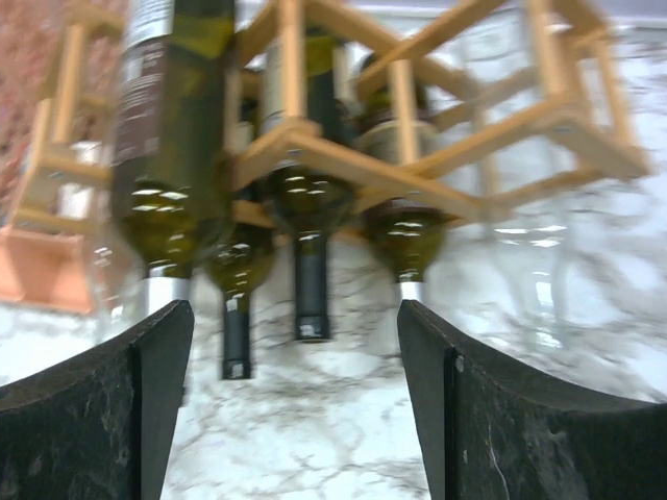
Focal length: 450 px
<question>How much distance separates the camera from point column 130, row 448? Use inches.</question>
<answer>about 3.8 inches</answer>
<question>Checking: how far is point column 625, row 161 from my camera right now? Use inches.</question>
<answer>about 11.8 inches</answer>
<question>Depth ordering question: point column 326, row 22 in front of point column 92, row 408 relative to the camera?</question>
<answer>no</answer>
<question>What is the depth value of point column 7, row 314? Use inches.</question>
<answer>about 19.4 inches</answer>
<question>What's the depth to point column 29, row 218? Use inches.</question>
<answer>about 13.5 inches</answer>
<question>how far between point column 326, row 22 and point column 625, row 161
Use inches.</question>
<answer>about 8.7 inches</answer>
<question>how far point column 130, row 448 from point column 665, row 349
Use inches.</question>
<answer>about 19.3 inches</answer>
